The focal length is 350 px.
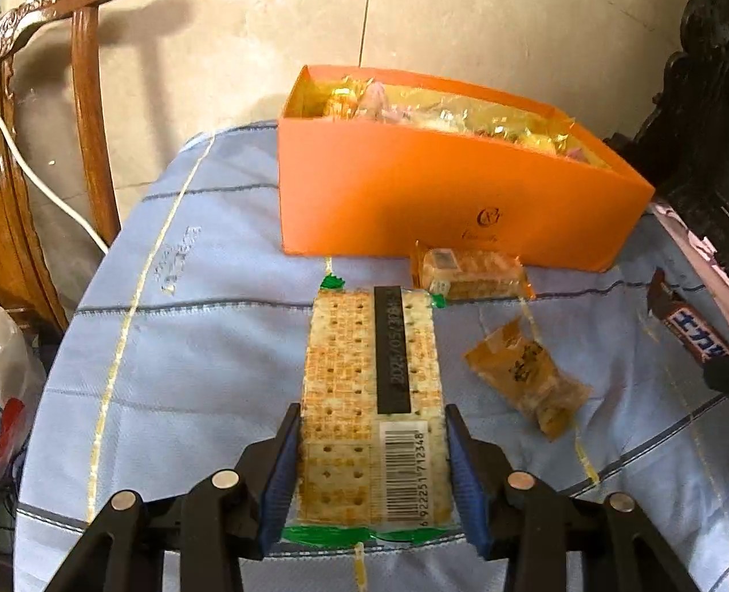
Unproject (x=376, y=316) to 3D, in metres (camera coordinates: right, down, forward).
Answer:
(0.004, 0.008, 0.132)

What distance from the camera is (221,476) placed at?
0.074 meters

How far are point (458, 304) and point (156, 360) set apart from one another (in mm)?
222

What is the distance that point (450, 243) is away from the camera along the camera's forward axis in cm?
28.2

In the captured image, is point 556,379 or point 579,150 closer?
point 556,379

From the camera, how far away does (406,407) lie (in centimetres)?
10.9

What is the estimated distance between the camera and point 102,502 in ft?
0.441

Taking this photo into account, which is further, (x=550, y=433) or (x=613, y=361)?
(x=613, y=361)

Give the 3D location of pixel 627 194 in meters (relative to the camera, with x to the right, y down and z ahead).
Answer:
(0.233, -0.097, 0.243)

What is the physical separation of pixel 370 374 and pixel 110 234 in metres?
0.402

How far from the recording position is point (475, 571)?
13.6 cm

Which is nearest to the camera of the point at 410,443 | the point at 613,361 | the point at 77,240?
the point at 410,443

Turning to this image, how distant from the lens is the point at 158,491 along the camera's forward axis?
0.148 metres

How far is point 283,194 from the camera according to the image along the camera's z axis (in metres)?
0.238

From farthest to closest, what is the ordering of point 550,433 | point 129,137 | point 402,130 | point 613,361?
point 129,137, point 613,361, point 402,130, point 550,433

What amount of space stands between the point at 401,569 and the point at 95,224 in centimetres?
45.8

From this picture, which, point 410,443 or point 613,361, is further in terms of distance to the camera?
point 613,361

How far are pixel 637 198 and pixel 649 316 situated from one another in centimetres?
12.8

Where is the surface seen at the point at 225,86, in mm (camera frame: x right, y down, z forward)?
(-196, -300, 411)

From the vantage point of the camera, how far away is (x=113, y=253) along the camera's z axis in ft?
0.895

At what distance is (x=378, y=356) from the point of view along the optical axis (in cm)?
12.1

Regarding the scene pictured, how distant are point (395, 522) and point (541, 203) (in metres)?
0.256

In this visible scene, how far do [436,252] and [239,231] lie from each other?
0.565ft
